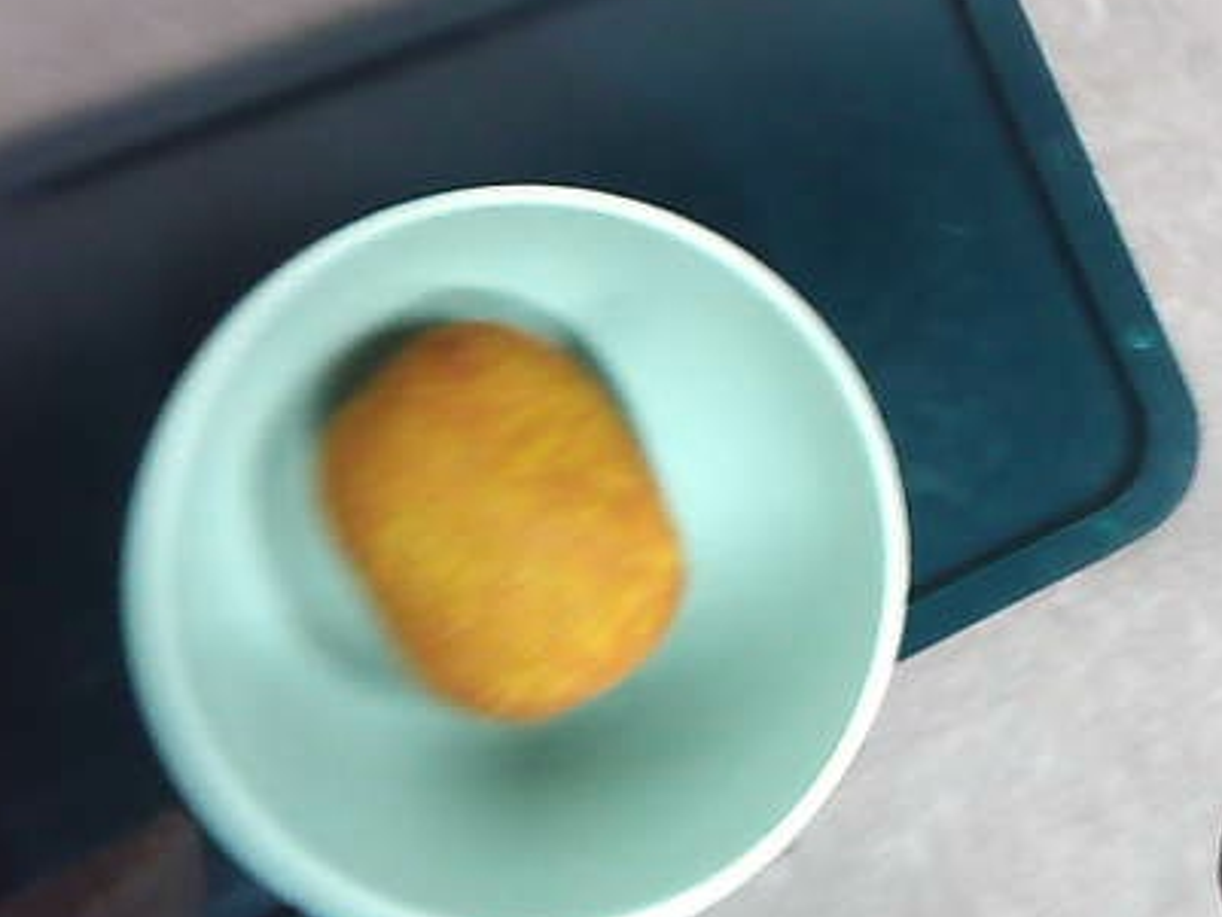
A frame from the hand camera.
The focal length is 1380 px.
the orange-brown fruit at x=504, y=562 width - 5cm
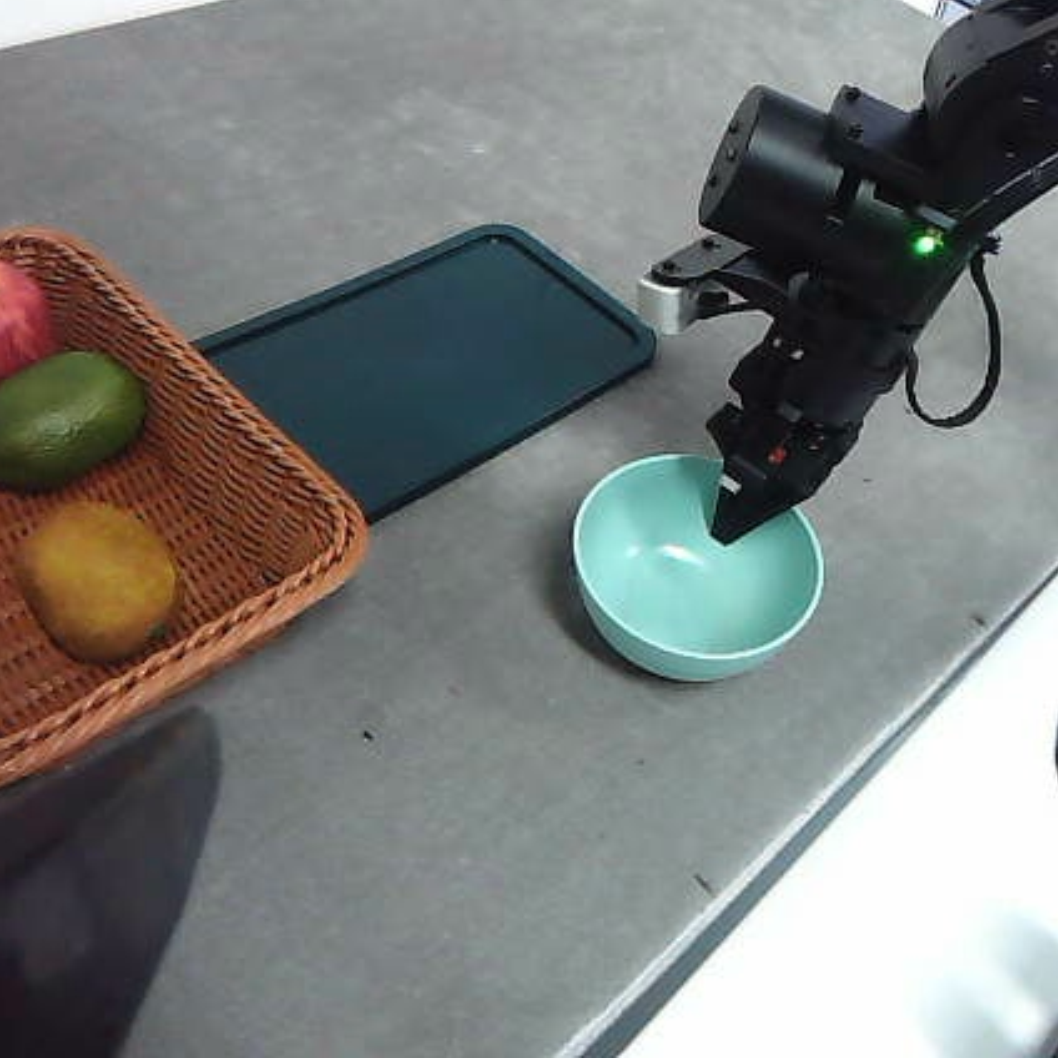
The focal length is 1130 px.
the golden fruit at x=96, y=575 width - 7cm
